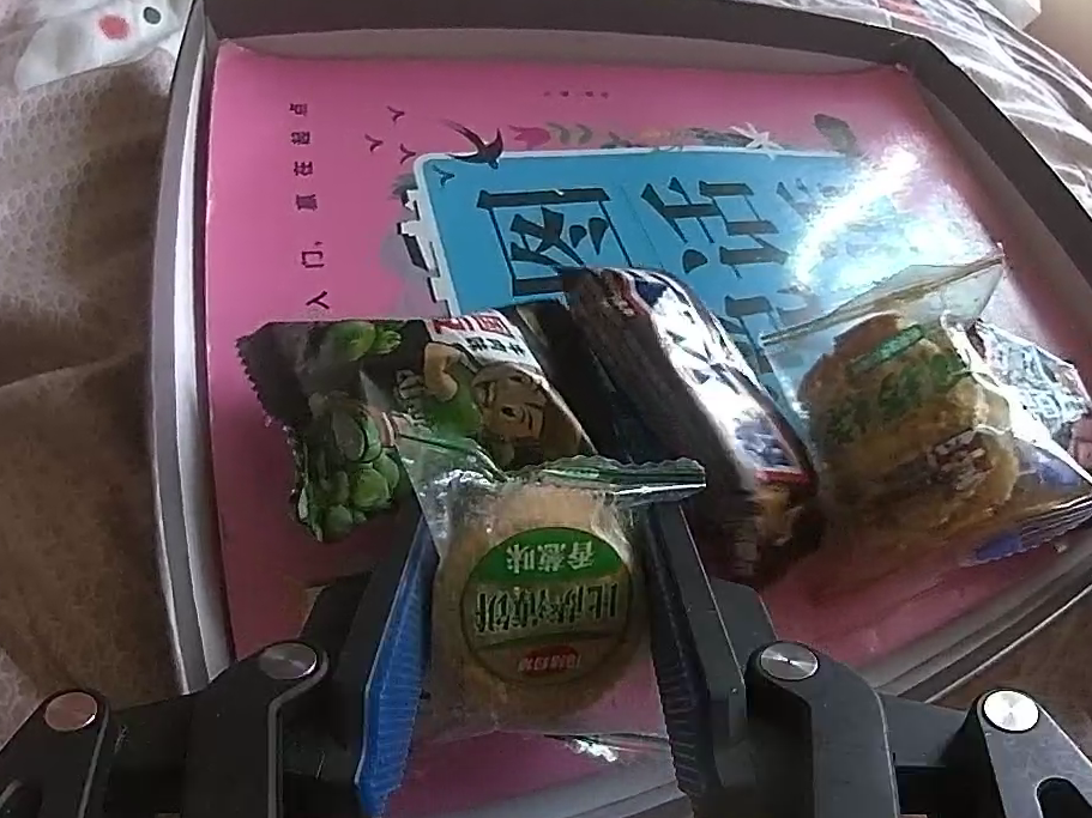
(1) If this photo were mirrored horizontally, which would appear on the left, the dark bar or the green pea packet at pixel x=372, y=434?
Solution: The dark bar.
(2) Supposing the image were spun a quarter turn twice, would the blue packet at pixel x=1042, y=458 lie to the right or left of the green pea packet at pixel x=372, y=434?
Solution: Left.
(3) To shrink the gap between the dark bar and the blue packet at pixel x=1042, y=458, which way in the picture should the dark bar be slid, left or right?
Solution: Right.
